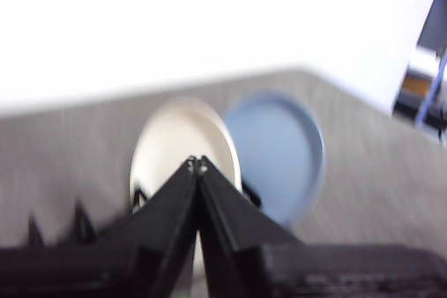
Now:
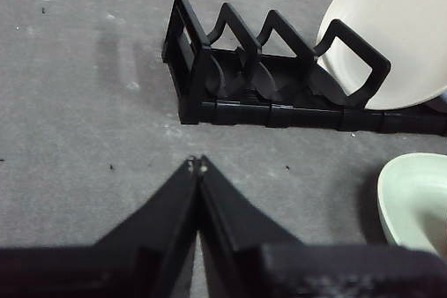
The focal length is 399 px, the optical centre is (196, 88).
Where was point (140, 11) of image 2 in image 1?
out of view
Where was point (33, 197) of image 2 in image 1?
out of view
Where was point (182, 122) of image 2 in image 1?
out of view
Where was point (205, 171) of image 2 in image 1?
on the gripper
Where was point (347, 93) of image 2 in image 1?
hidden
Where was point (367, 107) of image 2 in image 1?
hidden
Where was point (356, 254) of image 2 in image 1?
on the gripper
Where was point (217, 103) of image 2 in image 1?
out of view
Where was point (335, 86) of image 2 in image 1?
hidden
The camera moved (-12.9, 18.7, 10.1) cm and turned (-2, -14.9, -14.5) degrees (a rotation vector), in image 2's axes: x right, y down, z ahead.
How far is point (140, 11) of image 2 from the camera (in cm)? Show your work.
Match in image 1: out of view, so can't triangulate
Depth ≈ 53.5 cm
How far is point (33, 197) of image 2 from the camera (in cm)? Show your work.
Match in image 1: out of view, so can't triangulate
Depth ≈ 25.4 cm
